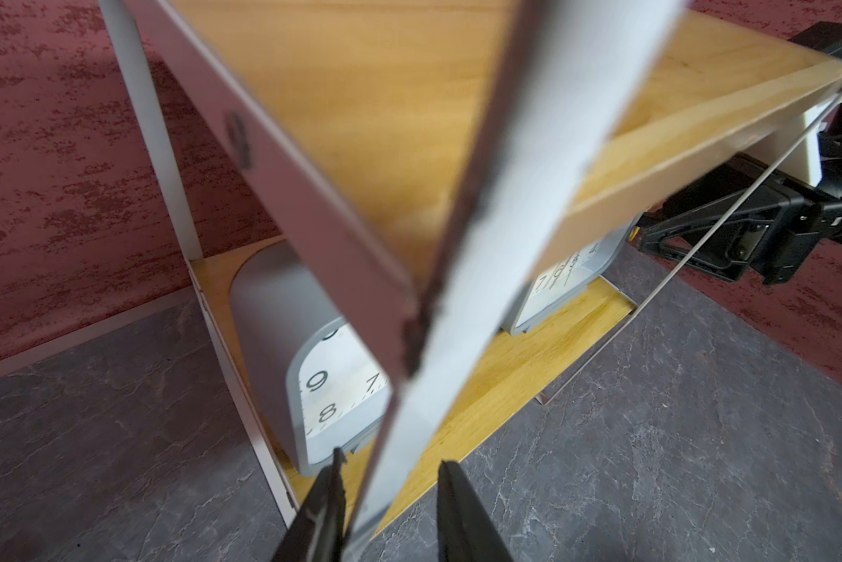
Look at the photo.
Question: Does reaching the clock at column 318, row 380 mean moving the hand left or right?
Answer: Left!

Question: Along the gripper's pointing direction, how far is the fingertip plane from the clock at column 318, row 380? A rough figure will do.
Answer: 4 cm in the pointing direction.

